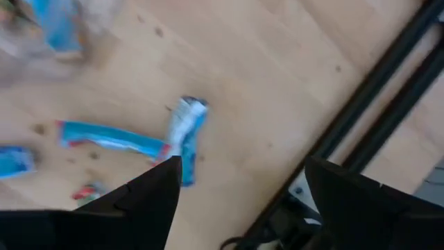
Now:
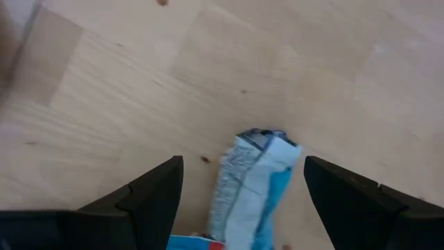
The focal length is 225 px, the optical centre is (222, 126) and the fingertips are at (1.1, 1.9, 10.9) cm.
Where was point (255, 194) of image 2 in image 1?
[187, 125]
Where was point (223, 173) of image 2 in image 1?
[173, 114]
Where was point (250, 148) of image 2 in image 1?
[186, 104]
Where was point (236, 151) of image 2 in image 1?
[180, 105]
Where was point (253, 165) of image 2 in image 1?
[188, 113]
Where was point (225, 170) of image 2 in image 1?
[175, 113]
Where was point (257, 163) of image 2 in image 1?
[189, 112]
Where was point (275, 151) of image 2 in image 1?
[197, 107]
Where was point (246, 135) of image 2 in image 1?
[185, 98]
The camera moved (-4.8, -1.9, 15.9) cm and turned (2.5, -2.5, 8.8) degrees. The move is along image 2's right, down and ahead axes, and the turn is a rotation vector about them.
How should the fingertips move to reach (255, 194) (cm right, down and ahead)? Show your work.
In image 1: (187, 125)
Lens distortion: small
Corrected for the turn = (187, 125) rotated by (-2.5, 2.5, -8.8) degrees = (198, 139)
Disparity in x = 198 - 255 = -57 px
Pixels from centre = 198 - 222 = -24 px
Depth = (focal length × move right - pixels from centre × move ahead) / disparity = (225 × (-4.8) - (-24) × 15.9) / (-57) = (-1080 - (-381.6)) / (-57) = -698.4 / (-57) = 12.3 cm
Right of the camera = (x - centre x) × depth / focal length = (255 - 222) × 12.3 / 225 = 1.8 cm
Down from the camera = (y - centre y) × depth / focal length = (194 - 126) × 12.3 / 225 = 3.7 cm
Offset = (right, down, depth) - fingertips = (1.8, 3.7, 12.3) - (1.1, 1.9, 10.9) = (0.7, 1.8, 1.4) cm
Between the fingers? no
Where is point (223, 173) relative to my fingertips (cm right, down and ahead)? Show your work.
In image 1: (173, 114)
Lens distortion: small
Corrected for the turn = (173, 114) rotated by (-2.5, 2.5, -8.8) degrees = (183, 131)
Disparity in y = 131 - 173 = -42 px
Pixels from centre = 131 - 126 = 5 px
Depth = (focal length × move down - pixels from centre × move ahead) / disparity = (225 × (-1.9) - 5 × 15.9) / (-42) = (-427.5 - 79.5) / (-42) = -507 / (-42) = 12.1 cm
Right of the camera = (x - centre x) × depth / focal length = (223 - 222) × 12.1 / 225 = 0.1 cm
Down from the camera = (y - centre y) × depth / focal length = (173 - 126) × 12.1 / 225 = 2.5 cm
Offset = (right, down, depth) - fingertips = (0.1, 2.5, 12.1) - (1.1, 1.9, 10.9) = (-1.0, 0.6, 1.2) cm
Between the fingers? maybe
